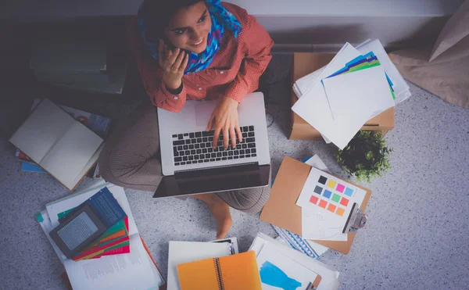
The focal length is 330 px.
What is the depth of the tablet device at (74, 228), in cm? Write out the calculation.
Edge pixels: (57, 246), (96, 214)
True size ≈ 21.5 cm
Size in pixels = √((96 - 57)² + (246 - 214)²) = 50 px
Depth = focal length · true size / size in pixels = 330 · 21.5 / 50 = 141.9 cm
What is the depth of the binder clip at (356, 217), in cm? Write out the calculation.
Edge pixels: (356, 202), (343, 233)
True size ≈ 13.5 cm
Size in pixels = √((356 - 343)² + (233 - 202)²) = 34 px
Depth = focal length · true size / size in pixels = 330 · 13.5 / 34 = 131.0 cm
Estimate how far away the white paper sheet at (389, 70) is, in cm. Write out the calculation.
Edge pixels: (364, 41), (406, 99)
True size ≈ 26.7 cm
Size in pixels = √((406 - 364)² + (99 - 41)²) = 72 px
Depth = focal length · true size / size in pixels = 330 · 26.7 / 72 = 122.4 cm
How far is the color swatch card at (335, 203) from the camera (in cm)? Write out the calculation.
Edge pixels: (336, 177), (308, 239)
True size ≈ 29.2 cm
Size in pixels = √((336 - 308)² + (239 - 177)²) = 68 px
Depth = focal length · true size / size in pixels = 330 · 29.2 / 68 = 141.7 cm
